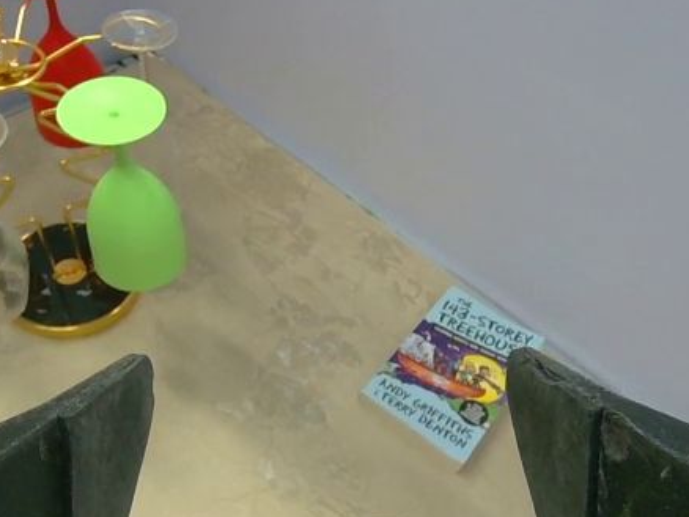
**Question:** What's the camera's distance to the point at (356, 238) (cm)? Round it. Say it as you would aloud.
**Answer:** eighty-two centimetres

**Question:** In this picture, how far from the camera is the point at (389, 197) (cm)? Round it. Say it as you would aloud.
**Answer:** eighty-four centimetres

**Question:** The point at (88, 260) closer than the point at (279, 465)?
**Answer:** no

**Question:** distance from camera to the point at (383, 106) (cm)? Round it. Say it as you would aloud.
**Answer:** seventy-seven centimetres

**Question:** What's the camera's distance to the point at (452, 300) (cm)? Round it. Say it as you would aloud.
**Answer:** seventy-six centimetres

**Question:** How far away does the point at (655, 241) sit from the point where this was shot (cm)? Round it. Say it as you would aloud.
**Answer:** sixty-two centimetres

